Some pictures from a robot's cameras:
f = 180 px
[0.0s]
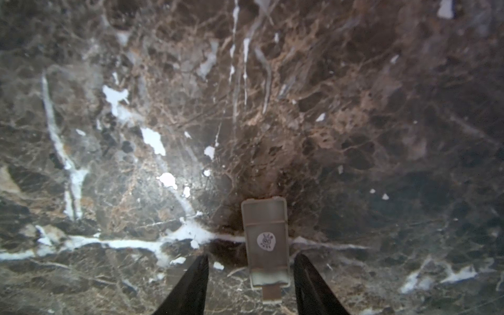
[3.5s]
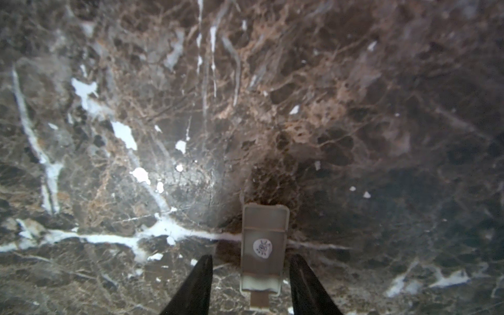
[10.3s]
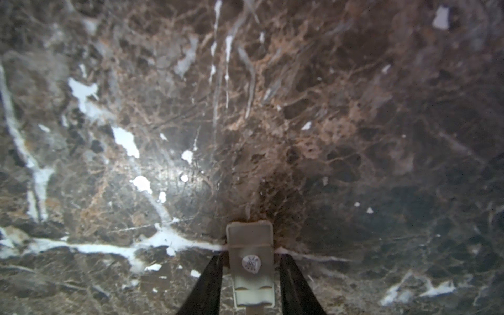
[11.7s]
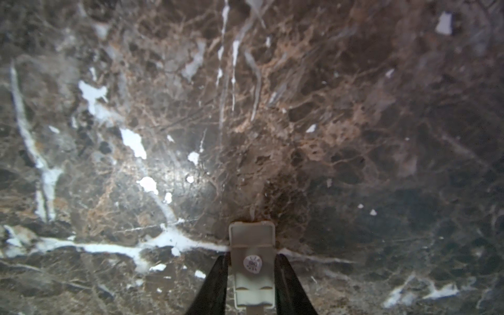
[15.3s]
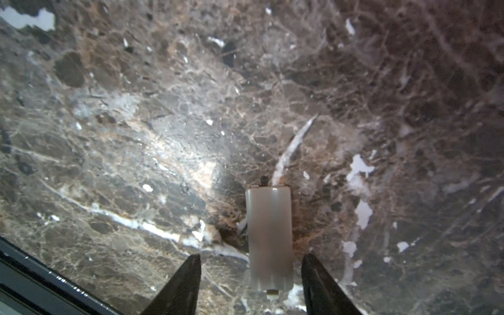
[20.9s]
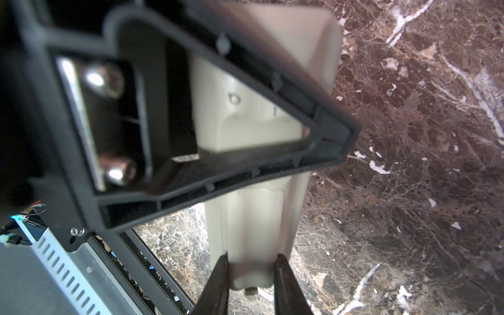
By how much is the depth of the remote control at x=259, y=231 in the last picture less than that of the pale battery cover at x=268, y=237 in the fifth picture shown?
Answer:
2.0cm.
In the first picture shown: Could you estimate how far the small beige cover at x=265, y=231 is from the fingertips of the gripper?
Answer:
About 1.8cm.
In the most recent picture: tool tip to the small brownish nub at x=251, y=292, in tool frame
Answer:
0.2cm to the right, 0.7cm down, 0.9cm back.
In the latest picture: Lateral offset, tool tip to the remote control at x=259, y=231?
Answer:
0.5cm to the right.
